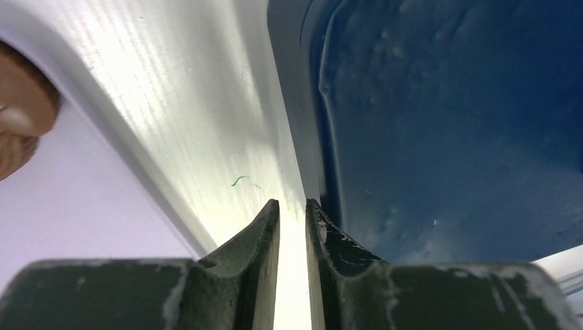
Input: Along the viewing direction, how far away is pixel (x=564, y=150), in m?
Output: about 0.173 m
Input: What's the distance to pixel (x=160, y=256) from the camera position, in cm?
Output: about 18.3 cm
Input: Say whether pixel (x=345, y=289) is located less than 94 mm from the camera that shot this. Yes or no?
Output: yes
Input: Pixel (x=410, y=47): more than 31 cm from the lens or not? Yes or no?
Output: no
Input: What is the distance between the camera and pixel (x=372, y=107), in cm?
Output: about 14.7 cm
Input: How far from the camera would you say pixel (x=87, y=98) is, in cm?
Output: about 12.4 cm
